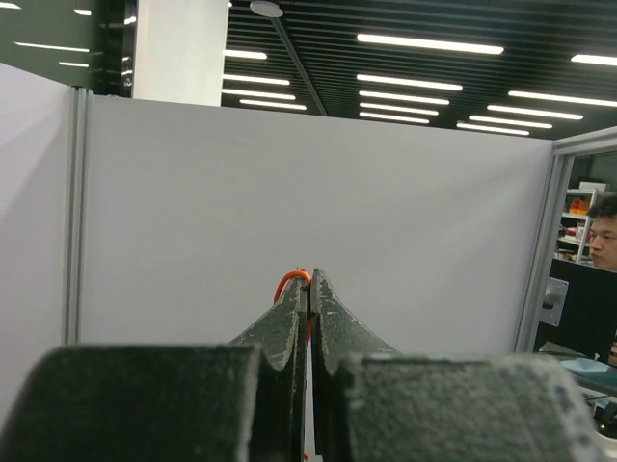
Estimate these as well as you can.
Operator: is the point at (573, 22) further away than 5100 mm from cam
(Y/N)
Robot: N
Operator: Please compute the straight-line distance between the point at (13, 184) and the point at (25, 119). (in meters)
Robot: 0.131 m
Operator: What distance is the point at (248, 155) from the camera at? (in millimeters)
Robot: 823 mm
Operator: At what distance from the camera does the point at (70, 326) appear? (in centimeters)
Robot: 89.9 cm
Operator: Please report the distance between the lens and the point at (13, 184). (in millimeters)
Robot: 735 mm
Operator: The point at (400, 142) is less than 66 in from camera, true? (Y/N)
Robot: Y
